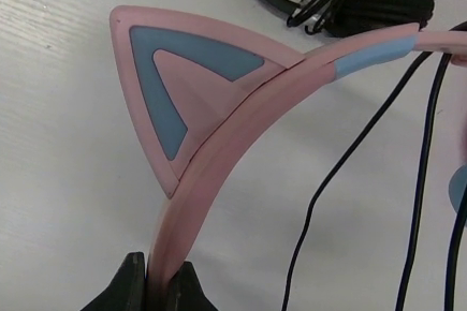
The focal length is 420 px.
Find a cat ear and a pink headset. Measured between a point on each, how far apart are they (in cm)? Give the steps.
Cat ear: at (187, 67), depth ≈ 11.5 cm
Pink headset: at (206, 83), depth ≈ 11.6 cm
Difference in the image plane ≈ 0.7 cm
Depth difference = 11.6 - 11.5 = 0.1 cm
Straight-line distance = sqrt(difference in the image plane^2 + depth difference^2) = sqrt(0.7^2 + 0.1^2) = 0.7 cm
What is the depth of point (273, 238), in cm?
39.7
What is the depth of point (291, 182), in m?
0.379
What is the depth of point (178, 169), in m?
0.123
